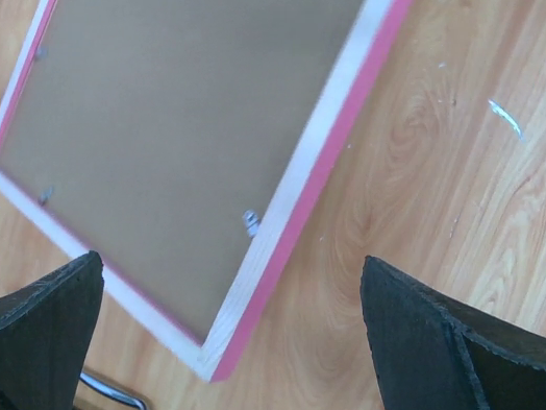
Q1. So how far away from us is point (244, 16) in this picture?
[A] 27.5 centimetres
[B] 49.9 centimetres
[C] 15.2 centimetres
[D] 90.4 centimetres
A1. [A]

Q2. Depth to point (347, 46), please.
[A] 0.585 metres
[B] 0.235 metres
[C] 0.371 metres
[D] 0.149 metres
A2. [B]

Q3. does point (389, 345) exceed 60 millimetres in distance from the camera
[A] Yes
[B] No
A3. [A]

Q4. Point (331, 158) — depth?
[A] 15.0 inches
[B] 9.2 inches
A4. [B]

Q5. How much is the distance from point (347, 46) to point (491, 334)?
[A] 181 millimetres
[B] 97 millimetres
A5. [A]

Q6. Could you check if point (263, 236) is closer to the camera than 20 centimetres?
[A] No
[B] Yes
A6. [A]

